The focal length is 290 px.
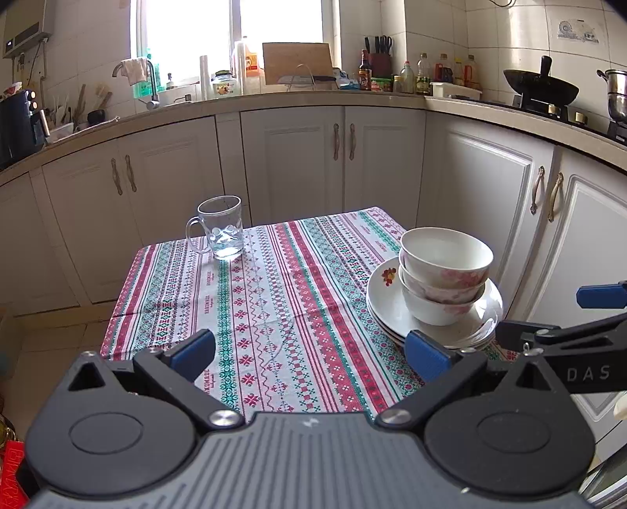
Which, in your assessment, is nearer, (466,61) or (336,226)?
(336,226)

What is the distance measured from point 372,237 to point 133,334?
45.6cm

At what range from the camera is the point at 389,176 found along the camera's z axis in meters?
1.167

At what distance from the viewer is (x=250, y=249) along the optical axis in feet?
1.788

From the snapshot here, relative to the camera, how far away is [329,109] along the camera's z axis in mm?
967

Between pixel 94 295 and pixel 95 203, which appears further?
pixel 94 295

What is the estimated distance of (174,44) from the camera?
3.467ft

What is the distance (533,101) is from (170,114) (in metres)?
1.229

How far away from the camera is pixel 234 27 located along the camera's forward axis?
1093 mm

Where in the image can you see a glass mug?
(220, 232)

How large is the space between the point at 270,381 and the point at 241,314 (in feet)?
0.409

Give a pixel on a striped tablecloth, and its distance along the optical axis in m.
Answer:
(274, 313), 0.397 m

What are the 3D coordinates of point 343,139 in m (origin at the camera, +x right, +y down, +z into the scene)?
(0.124, -0.472, 1.041)

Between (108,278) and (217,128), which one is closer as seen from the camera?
(217,128)

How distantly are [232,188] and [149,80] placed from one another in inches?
29.00

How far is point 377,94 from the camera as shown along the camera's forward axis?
93.4cm

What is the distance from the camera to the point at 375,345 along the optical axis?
33.8 cm

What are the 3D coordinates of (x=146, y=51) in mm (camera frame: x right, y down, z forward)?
(-831, -1077, 1008)

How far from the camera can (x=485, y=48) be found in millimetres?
989
